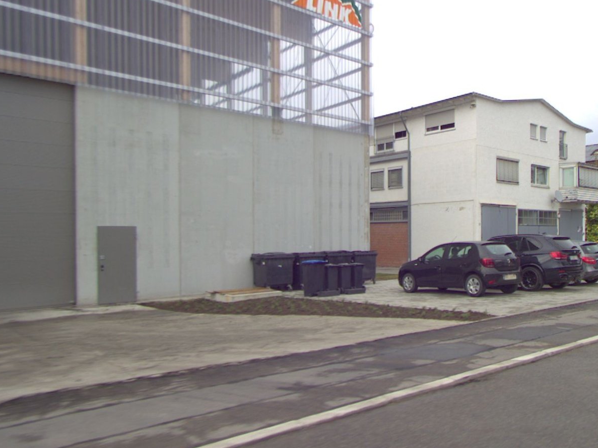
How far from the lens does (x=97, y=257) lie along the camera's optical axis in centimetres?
1496

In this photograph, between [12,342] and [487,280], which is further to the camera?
[487,280]

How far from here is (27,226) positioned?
14.3 metres

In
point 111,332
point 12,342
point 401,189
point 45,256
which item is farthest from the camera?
point 401,189

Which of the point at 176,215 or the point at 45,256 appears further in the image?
the point at 176,215

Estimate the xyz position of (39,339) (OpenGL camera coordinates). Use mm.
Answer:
(-4911, -2132, -10214)

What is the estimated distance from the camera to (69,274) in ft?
48.8

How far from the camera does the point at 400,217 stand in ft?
107

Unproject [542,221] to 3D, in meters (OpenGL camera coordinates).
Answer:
(16.15, 0.16, -31.42)

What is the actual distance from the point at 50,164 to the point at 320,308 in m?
8.54

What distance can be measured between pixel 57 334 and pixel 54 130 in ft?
20.9

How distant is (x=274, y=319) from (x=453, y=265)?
5791 mm

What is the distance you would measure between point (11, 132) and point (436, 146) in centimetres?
2228

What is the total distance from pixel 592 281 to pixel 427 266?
266 inches

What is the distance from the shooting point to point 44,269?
14.5 m

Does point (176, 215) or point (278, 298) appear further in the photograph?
point (176, 215)

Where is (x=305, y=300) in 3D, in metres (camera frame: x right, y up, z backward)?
(0.22, -2.05, -13.99)

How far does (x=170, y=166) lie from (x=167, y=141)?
0.75 meters

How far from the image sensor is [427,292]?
14556 millimetres

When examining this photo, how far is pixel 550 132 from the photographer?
105 feet

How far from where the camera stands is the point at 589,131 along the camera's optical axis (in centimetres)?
3539

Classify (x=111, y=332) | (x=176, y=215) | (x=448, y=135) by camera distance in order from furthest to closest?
1. (x=448, y=135)
2. (x=176, y=215)
3. (x=111, y=332)

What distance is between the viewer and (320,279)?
15182 millimetres
